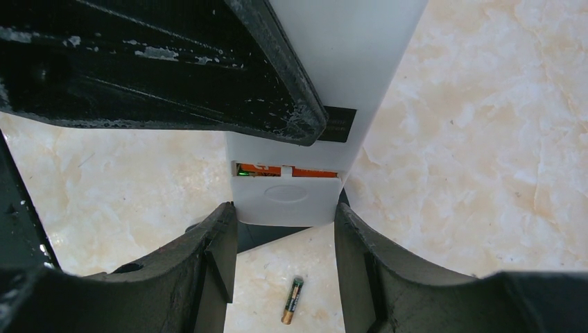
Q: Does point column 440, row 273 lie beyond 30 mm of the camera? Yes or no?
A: yes
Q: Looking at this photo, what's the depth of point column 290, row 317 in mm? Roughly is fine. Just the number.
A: 281
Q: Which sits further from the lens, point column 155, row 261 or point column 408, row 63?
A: point column 408, row 63
